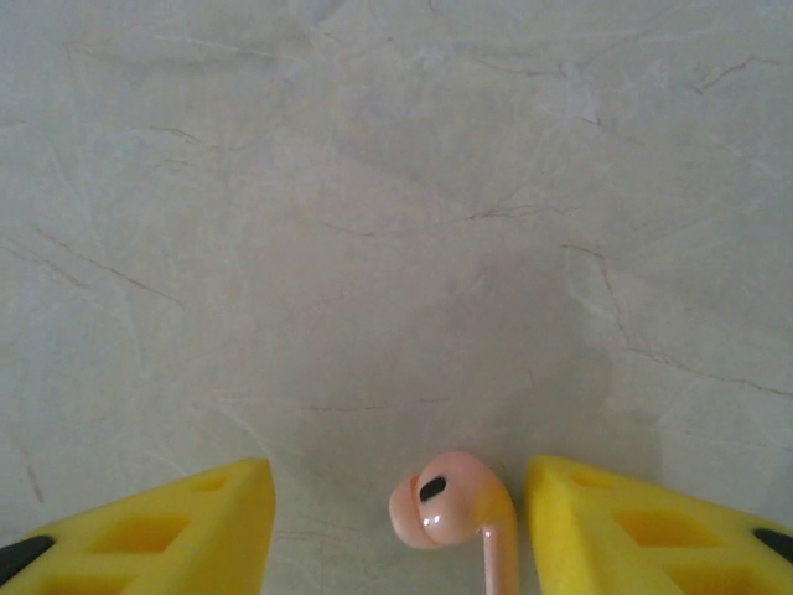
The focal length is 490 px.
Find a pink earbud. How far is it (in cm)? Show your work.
Pixel: (447, 502)
Endpoints: (407, 478), (516, 547)
Size in pixels = √((516 − 407)² + (547 − 478)²) = 129 px
Physical size ≈ 2.4 cm
Distance from the camera = focal length × physical size ÷ size in pixels = 490 × 2.4 ÷ 129 = 9.1 cm
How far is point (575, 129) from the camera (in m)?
0.092
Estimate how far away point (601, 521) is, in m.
0.066
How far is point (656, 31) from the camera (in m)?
0.089
